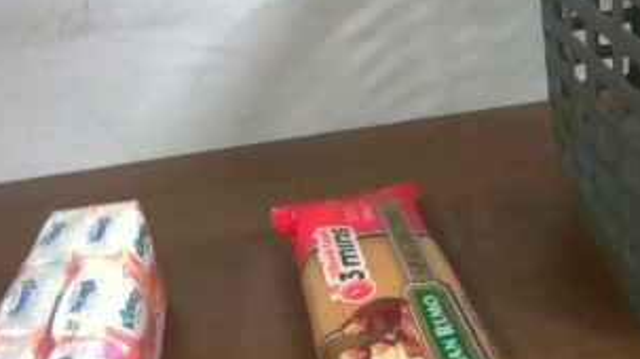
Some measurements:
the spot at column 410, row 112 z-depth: 63.2 cm
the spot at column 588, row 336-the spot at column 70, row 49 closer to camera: the spot at column 588, row 336
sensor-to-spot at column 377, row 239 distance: 39.9 cm
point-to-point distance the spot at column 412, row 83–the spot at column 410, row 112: 2.8 cm
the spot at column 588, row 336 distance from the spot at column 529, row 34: 33.9 cm
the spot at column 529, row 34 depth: 60.7 cm
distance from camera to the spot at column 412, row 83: 62.1 cm
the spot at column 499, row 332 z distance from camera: 36.0 cm
